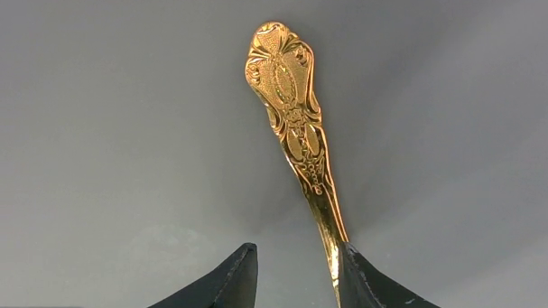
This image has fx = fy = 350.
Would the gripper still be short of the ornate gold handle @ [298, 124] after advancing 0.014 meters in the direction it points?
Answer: yes
